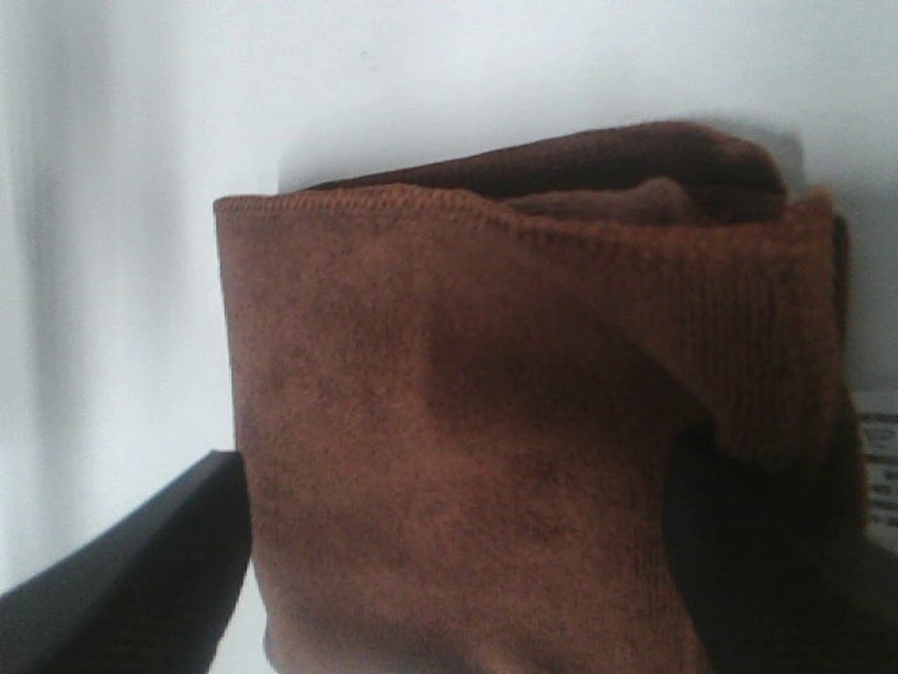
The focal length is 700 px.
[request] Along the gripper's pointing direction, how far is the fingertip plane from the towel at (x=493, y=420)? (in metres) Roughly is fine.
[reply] 0.02 m ahead.
